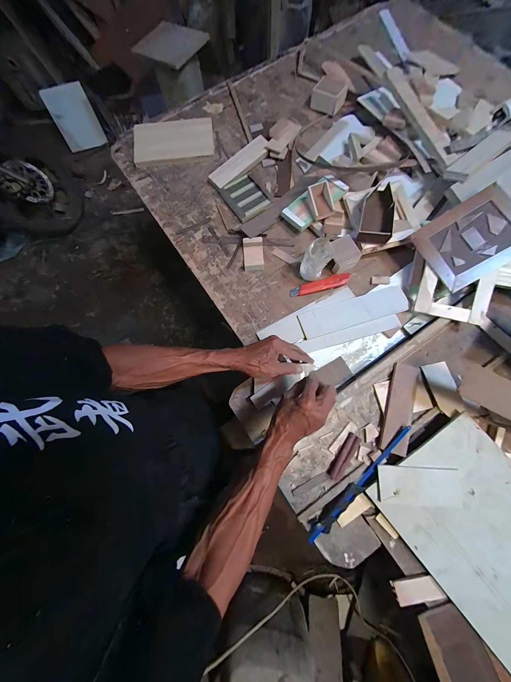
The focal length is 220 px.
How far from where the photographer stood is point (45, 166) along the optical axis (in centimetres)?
136.1

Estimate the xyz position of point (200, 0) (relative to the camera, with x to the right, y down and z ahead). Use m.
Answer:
(-0.349, -2.150, 1.409)

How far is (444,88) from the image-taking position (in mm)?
672

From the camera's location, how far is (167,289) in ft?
4.77

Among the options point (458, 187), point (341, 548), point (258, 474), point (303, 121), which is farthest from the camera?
point (303, 121)

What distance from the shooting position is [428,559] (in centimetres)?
41.7

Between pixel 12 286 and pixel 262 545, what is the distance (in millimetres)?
2031

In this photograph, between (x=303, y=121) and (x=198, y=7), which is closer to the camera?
(x=303, y=121)

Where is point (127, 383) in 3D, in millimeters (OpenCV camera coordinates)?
(-197, 65, 343)

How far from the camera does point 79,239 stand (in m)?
1.42

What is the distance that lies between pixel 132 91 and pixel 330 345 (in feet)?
6.58

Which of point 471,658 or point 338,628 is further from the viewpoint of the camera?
point 338,628

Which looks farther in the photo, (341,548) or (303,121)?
(303,121)

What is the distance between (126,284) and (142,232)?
38.8 centimetres

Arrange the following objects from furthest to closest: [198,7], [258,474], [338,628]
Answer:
[198,7]
[338,628]
[258,474]

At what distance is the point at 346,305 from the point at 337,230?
194mm

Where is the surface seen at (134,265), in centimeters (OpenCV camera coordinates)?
(-79.0, -49.0, 145.6)

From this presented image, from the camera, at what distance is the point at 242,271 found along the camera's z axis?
1.920 ft

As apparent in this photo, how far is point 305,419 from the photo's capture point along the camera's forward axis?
0.35 meters

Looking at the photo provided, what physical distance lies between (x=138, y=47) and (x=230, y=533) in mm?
2035

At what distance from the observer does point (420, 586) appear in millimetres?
418

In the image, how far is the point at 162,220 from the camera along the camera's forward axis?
0.61 metres

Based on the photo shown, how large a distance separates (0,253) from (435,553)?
2.11 meters
